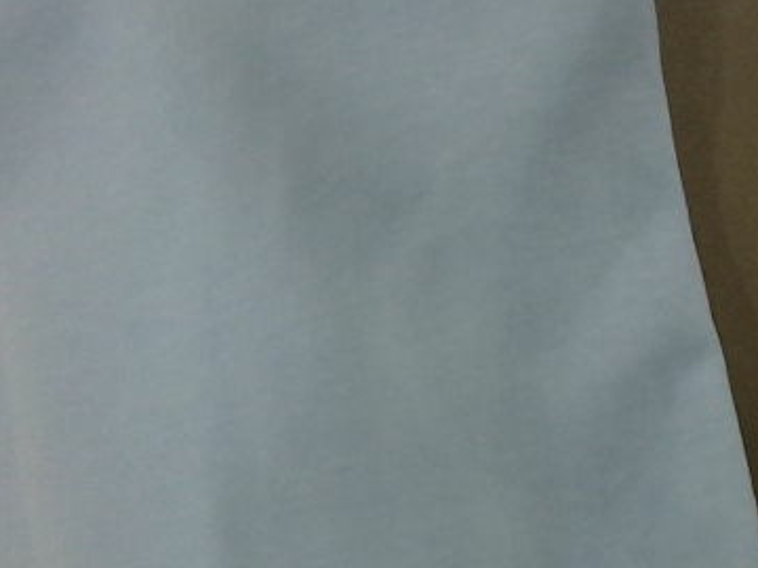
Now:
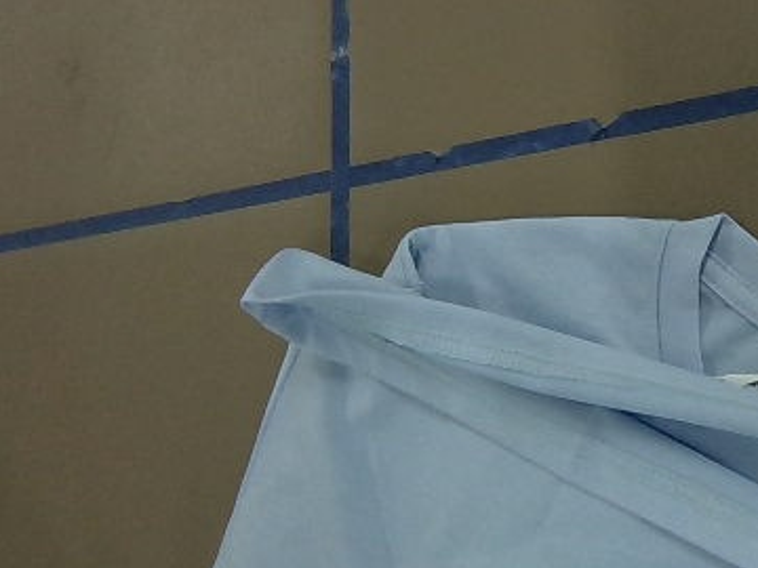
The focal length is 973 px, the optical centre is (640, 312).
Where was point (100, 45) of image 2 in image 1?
out of view
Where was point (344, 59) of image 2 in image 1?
out of view
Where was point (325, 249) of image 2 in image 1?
out of view
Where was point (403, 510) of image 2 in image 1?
out of view
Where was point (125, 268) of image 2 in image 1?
out of view
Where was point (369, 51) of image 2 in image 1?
out of view
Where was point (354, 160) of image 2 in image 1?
out of view
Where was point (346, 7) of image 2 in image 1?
out of view
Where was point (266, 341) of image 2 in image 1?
out of view
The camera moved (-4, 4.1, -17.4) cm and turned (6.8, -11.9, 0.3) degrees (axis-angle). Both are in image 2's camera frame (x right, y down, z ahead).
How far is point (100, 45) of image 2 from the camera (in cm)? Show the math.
Match in image 1: out of view, so can't triangulate
Estimated depth ≈ 50.9 cm
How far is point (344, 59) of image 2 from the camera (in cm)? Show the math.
Match in image 1: out of view, so can't triangulate
Estimated depth ≈ 44.3 cm
